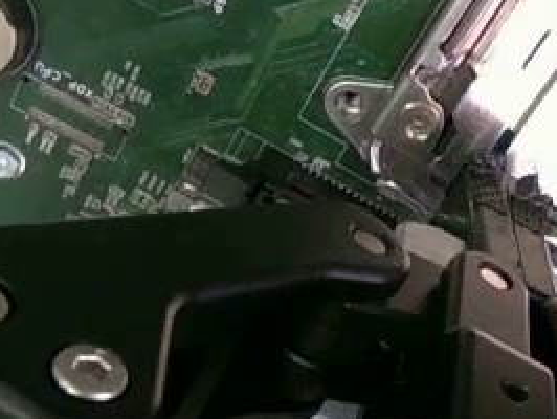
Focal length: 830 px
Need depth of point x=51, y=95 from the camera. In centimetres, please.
16.9 centimetres
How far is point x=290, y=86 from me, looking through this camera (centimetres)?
16.1 centimetres
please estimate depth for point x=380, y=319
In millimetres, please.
106 millimetres
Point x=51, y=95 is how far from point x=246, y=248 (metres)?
0.083 metres
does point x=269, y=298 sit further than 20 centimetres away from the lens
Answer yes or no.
No
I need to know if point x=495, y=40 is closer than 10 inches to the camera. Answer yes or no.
Yes
